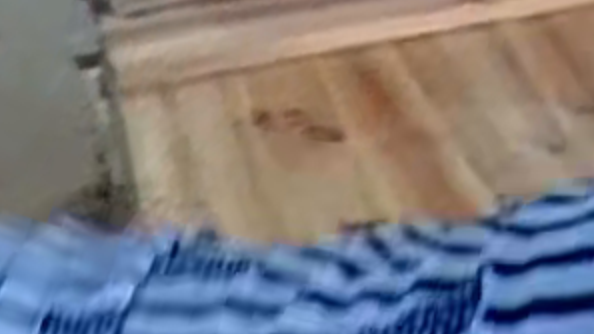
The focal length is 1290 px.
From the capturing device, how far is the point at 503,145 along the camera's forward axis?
0.849 meters

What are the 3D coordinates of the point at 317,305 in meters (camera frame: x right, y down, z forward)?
(0.004, 0.026, 0.247)

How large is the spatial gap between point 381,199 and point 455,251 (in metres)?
0.593

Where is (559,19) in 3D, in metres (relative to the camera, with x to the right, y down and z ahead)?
(0.191, -0.108, 0.941)

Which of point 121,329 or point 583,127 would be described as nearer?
point 121,329

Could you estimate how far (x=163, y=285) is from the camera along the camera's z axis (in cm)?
26.7

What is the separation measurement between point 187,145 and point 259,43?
0.117 m

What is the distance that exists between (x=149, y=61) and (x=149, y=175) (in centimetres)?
10.4

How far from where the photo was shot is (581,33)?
94.0cm

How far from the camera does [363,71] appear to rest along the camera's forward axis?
3.020 ft

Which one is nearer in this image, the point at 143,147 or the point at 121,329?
the point at 121,329

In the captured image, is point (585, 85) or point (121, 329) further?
point (585, 85)

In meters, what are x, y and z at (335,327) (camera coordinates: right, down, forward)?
(0.007, 0.030, 0.243)

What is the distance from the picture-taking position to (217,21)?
0.952 meters

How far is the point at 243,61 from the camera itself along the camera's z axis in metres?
0.929

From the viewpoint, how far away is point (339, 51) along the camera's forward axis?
929 mm

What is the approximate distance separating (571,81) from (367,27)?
5.88 inches

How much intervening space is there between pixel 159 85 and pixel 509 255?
2.262 feet

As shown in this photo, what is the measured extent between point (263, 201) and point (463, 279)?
23.47 inches

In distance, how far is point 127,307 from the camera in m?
0.262

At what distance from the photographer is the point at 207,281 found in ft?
0.862
